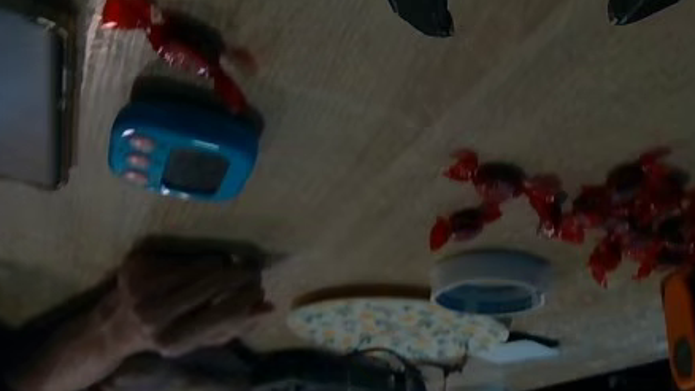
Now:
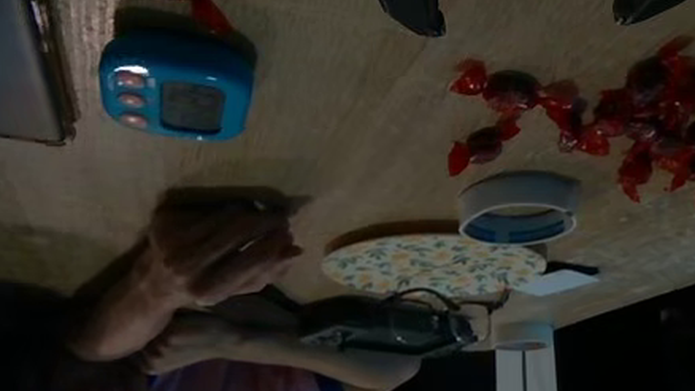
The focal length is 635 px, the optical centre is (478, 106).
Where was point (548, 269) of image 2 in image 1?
[509, 338]
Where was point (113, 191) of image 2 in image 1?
[91, 233]
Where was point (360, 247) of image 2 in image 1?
[329, 304]
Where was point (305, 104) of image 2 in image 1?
[301, 172]
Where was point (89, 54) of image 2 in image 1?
[103, 114]
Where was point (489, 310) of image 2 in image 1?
[445, 373]
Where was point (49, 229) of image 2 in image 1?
[15, 263]
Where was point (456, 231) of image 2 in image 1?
[426, 297]
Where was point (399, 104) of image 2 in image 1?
[390, 180]
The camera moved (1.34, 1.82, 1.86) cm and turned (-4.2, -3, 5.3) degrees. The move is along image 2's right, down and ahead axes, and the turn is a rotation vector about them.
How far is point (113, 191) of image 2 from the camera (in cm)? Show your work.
Same point in image 1: (91, 233)
Lens distortion: small
With the camera's turn undone = (91, 233) rotated by (4.2, 3, -5.3) degrees = (151, 214)
Shift in x = 151 - 113 = 38 px
Pixels from centre = 151 - 478 = -327 px
Depth = (focal length * move right - pixels from centre * move ahead) / shift = (635 * 1.34 - (-327) * 1.86) / 38 = (850.9 - (-608.22)) / 38 = 1459.12 / 38 = 38.4 cm
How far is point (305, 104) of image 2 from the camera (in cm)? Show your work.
Same point in image 1: (301, 172)
Lens distortion: small
With the camera's turn undone = (301, 172) rotated by (4.2, 3, -5.3) degrees = (342, 139)
Shift in x = 342 - 305 = 37 px
Pixels from centre = 342 - 478 = -136 px
Depth = (focal length * move right - pixels from centre * move ahead) / shift = (635 * 1.34 - (-136) * 1.86) / 37 = (850.9 - (-252.96)) / 37 = 1103.86 / 37 = 29.8 cm
